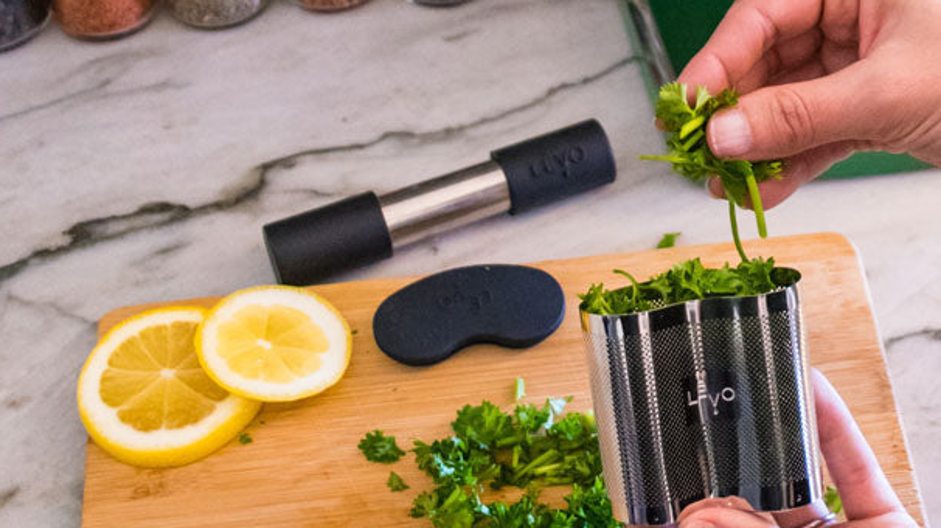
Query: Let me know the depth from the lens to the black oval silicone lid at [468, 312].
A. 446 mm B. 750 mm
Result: B
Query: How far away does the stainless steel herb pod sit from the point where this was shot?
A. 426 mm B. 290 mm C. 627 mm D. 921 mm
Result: C
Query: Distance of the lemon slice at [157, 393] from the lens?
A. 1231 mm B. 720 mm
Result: B
